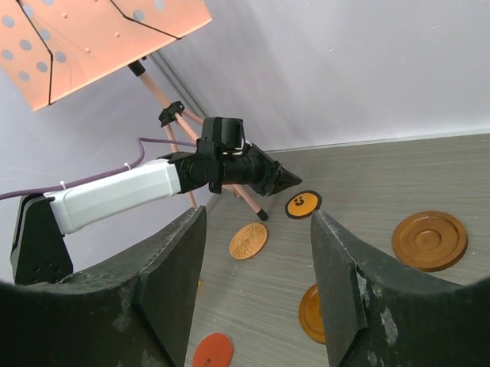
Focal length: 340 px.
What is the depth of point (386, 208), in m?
0.63
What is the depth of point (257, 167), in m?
0.65
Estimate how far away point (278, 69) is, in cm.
80.7
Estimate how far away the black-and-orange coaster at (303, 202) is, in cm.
76.3
